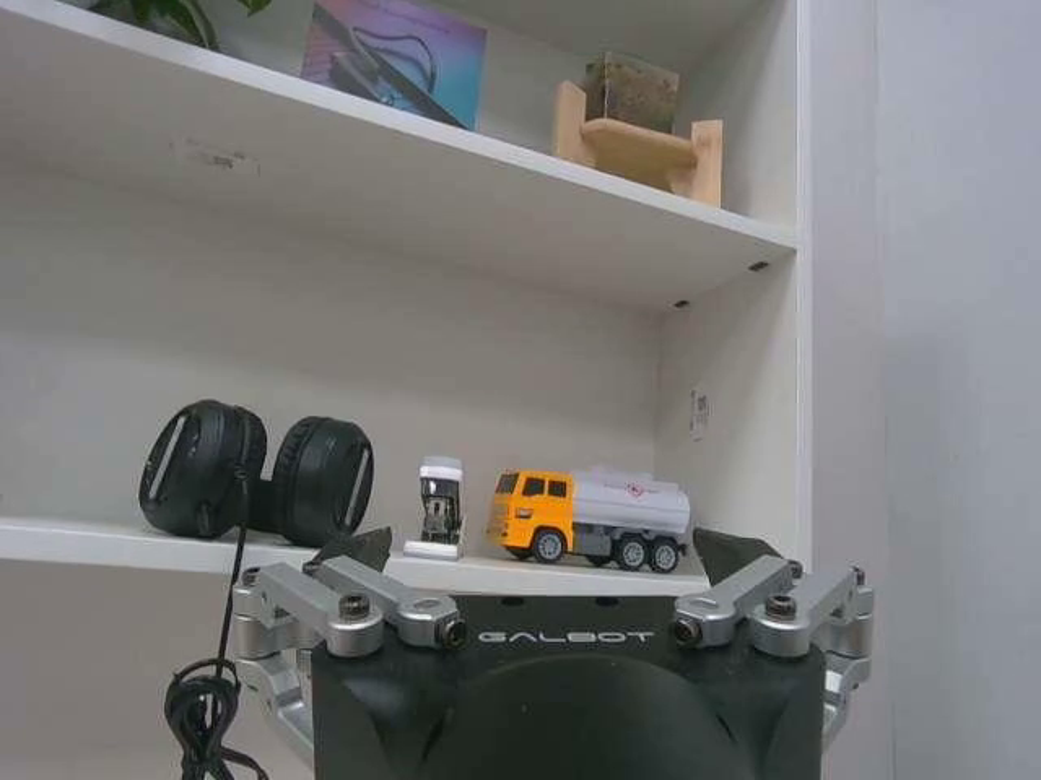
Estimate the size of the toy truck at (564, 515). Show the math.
Physical size ≈ 19.9 cm
Edge pixels: (492, 510), (689, 526)
Size in the image = √((689 − 492)² + (526 − 510)²) = 198 px
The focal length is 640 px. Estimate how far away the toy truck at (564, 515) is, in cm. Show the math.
Distance from the camera = focal length × physical size ÷ size in the image = 640 × 19.9 ÷ 198 = 64.3 cm
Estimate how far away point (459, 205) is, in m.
0.600
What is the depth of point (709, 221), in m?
0.590
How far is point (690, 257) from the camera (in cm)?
66.2
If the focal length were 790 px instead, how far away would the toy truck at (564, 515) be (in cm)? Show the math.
Distance from the camera = focal length × physical size ÷ size in the image = 790 × 19.9 ÷ 198 = 79.4 cm
